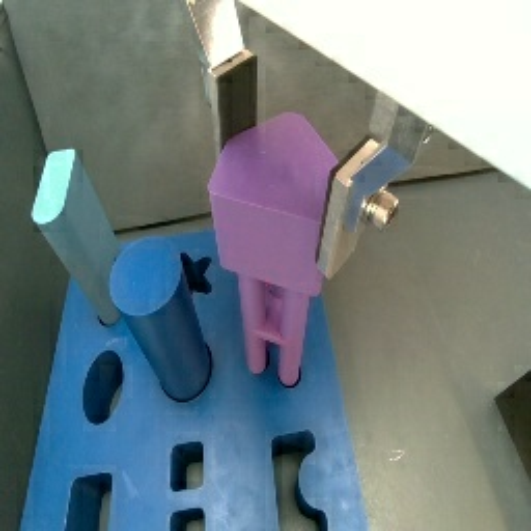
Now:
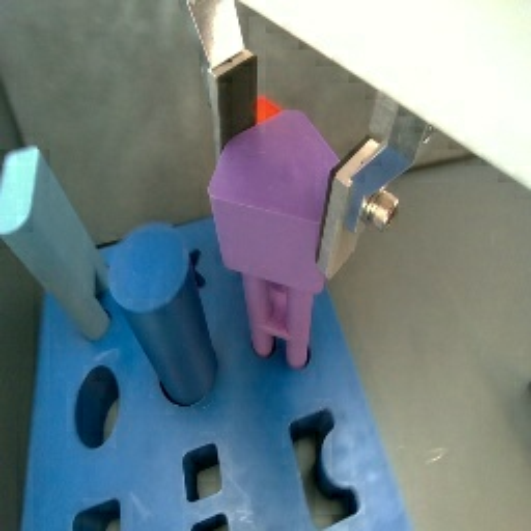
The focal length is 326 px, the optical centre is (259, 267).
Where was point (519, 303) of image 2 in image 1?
[497, 324]
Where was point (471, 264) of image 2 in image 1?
[454, 281]
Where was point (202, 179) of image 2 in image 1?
[200, 179]
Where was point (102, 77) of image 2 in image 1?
[113, 80]
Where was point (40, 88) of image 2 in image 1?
[57, 87]
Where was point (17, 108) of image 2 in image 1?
[37, 105]
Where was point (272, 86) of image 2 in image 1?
[270, 95]
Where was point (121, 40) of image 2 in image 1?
[131, 47]
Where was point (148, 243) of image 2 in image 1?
moved
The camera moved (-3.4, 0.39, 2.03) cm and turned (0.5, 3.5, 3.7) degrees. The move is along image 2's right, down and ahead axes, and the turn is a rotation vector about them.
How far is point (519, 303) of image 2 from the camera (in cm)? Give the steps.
Same point in image 1: (497, 324)
Lens distortion: small, but non-square pixels can throw off triangulation
Depth by eye: about 31.4 cm
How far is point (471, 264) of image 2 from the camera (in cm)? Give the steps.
Same point in image 1: (454, 281)
Lens distortion: small
With the camera's turn undone = (454, 281) rotated by (-0.5, -3.5, -3.7) degrees = (428, 272)
Parallax in x = 428 - 471 = -43 px
Pixels from centre = 428 - 259 = 169 px
Depth = (focal length * move right - pixels from centre * move ahead) / parallax = (326 * (-3.4) - 169 * 2.03) / (-43) = (-1108.4 - 343.07) / (-43) = -1451.47 / (-43) = 33.8 cm
